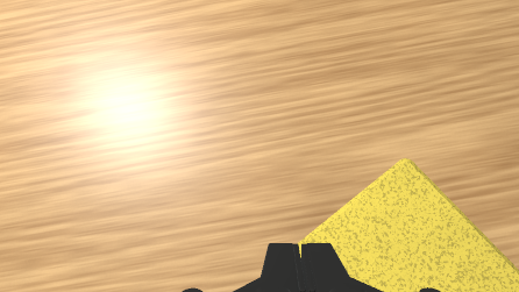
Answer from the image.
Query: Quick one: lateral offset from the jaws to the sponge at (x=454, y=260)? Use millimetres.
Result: right by 64 mm
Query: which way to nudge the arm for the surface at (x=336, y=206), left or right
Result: right
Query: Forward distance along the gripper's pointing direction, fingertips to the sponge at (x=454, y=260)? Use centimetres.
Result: roughly 5.8 cm
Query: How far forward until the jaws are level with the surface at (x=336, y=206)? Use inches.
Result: roughly 4.1 in
